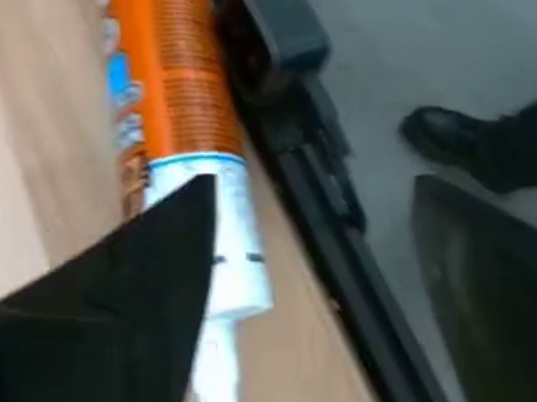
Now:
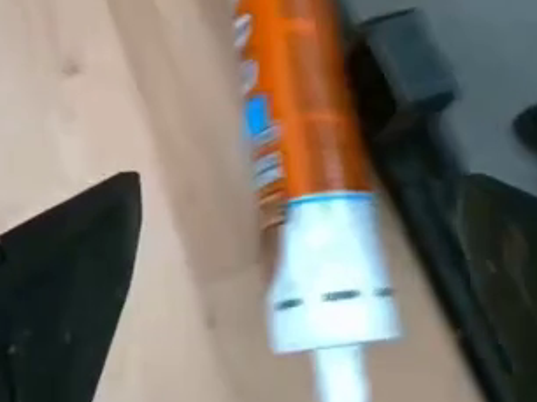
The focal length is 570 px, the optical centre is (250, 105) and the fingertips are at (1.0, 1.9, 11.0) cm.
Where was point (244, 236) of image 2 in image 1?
[107, 211]
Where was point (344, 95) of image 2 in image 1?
[216, 56]
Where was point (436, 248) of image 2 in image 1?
[313, 215]
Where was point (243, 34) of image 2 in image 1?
out of view
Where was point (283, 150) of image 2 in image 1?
[145, 110]
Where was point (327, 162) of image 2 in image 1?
[193, 122]
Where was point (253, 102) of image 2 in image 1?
[114, 63]
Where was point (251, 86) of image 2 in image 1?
[113, 47]
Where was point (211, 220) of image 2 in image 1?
[73, 199]
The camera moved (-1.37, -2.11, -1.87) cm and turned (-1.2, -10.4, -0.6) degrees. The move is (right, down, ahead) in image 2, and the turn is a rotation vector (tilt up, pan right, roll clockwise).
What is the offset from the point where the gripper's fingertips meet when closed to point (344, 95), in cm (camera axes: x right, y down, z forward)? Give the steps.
In image 1: (216, 56)
Lens distortion: small
With the camera's turn undone = (216, 56) rotated by (1.2, 10.4, 0.6) degrees = (320, 44)
Shift in y = 44 − 95 = -51 px
Pixels from centre = 44 − 105 = -61 px
Depth = (focal length × move down − pixels from centre × move ahead) / shift = (570 × (-2.11) − (-61) × (-1.87)) / (-51) = (-1202.7 − 114.07) / (-51) = -1316.77 / (-51) = 25.8 cm
Right of the camera = (x − centre x) × depth / focal length = (344 − 250) × 25.8 / 570 = 4.3 cm
Down from the camera = (y − centre y) × depth / focal length = (95 − 105) × 25.8 / 570 = -0.5 cm
Offset = (right, down, depth) − fingertips = (4.3, -0.5, 25.8) − (1.0, 1.9, 11.0) = (3.3, -2.4, 14.8) cm
Between the fingers? no
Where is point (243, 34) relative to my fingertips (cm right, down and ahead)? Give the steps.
In image 1: out of view, so can't triangulate
Estimated depth ≈ 27.2 cm
Right of the camera = (x − centre x) × depth / focal length = (243 − 250) × 27.2 / 570 = -0.3 cm
Down from the camera = (y − centre y) × depth / focal length = (34 − 105) × 27.2 / 570 = -3.4 cm
Offset = (right, down, depth) − fingertips = (-0.3, -3.4, 27.2) − (1.0, 1.9, 11.0) = (-1.3, -5.3, 16.2) cm
Between the fingers? no
